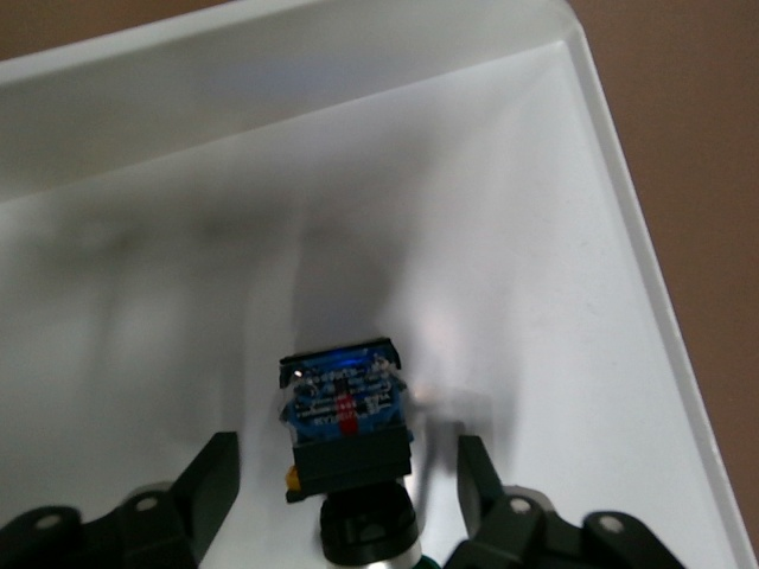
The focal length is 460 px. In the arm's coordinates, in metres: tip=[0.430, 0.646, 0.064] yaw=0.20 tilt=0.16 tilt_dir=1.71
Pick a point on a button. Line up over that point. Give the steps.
Button: at (346, 428)
Spot straight below the gripper: (352, 453)
Offset right in the picture ≈ 0.000 m
Offset up in the picture ≈ 0.017 m
Picture right, in the arm's axes = (cos(yaw), sin(yaw)) = (cos(0.20), sin(0.20)) = (0.980, 0.199)
Picture up, in the arm's axes = (-sin(yaw), cos(yaw)) = (-0.199, 0.980)
Move = offset right × picture right + offset up × picture up = 0.000 × (0.980, 0.199) + 0.017 × (-0.199, 0.980) = (-0.003, 0.017) m
Target = tip + move = (0.430, 0.646) + (-0.003, 0.017) = (0.427, 0.663) m
Distance to move = √((-0.003)² + 0.017²) = 0.017 m
Lined up before moving (within 0.02 m)? 0.017 < 0.02, so yes
